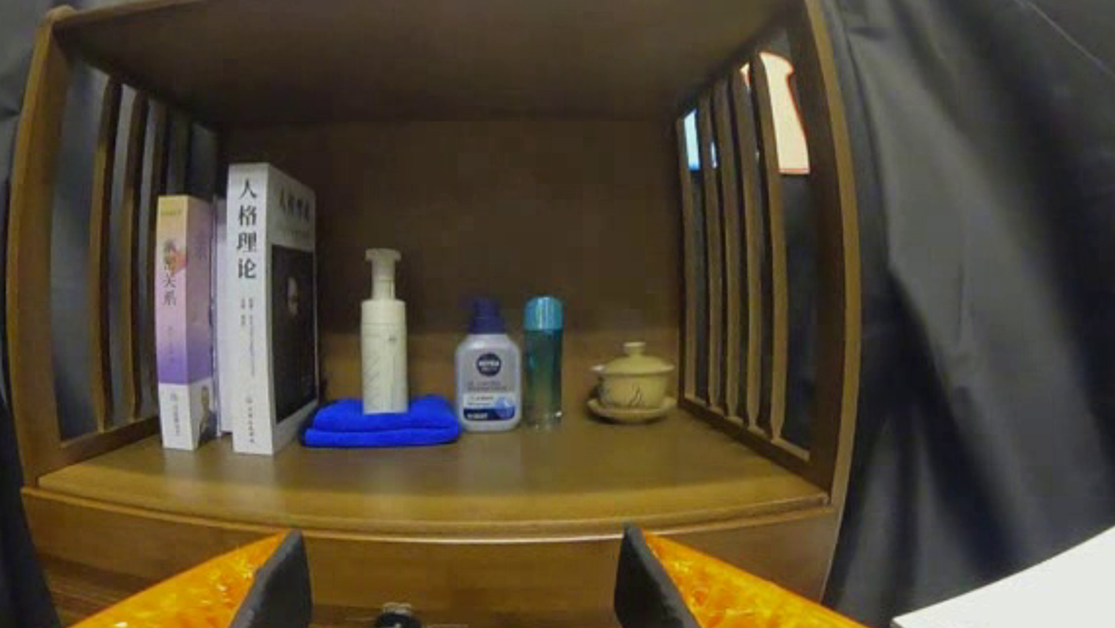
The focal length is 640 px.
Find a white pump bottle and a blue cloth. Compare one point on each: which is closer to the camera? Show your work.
White pump bottle: at (384, 314), depth ~ 59.9 cm
Blue cloth: at (341, 425), depth ~ 52.9 cm
Comparison: 52.9 < 59.9
Closer: blue cloth
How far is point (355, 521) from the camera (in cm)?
35.4
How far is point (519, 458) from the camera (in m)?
0.489
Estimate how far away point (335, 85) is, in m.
0.579
